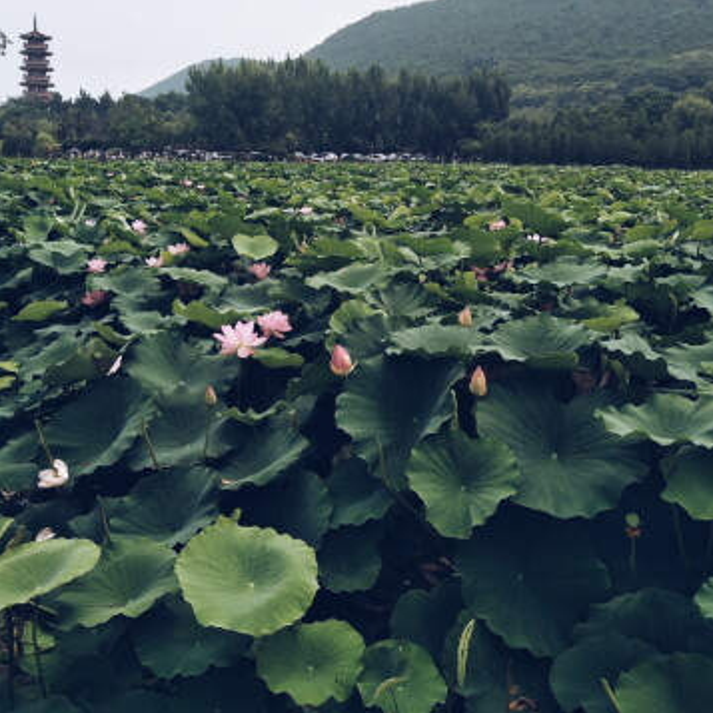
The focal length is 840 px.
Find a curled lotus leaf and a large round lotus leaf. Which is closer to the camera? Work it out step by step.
Curled lotus leaf: at (246, 578), depth: about 229.0 cm
Large round lotus leaf: at (560, 450), depth: about 255.4 cm
Depths: 229.0 < 255.4
Closer: curled lotus leaf
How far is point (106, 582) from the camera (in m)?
2.41
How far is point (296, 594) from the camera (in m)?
2.15
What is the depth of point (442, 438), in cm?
248.7
